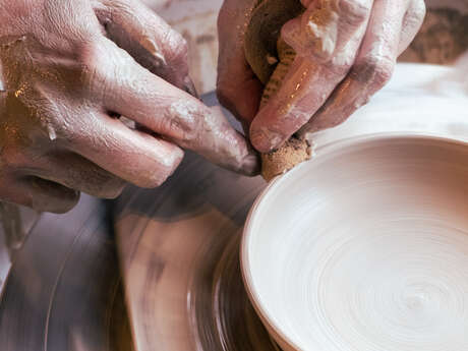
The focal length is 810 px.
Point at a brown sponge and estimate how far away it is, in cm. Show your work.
Position in the image: (285, 158)
Opposite edges: (261, 172), (307, 143)
Size in pixels = sqrt((307 - 261)^2 + (172 - 143)^2) = 54 px
True size ≈ 2.6 cm
Distance from the camera = focal length * true size / size in pixels = 810 * 2.6 / 54 = 39.0 cm
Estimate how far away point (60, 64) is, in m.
0.358
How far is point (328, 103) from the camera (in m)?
0.377
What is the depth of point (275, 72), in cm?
38.9
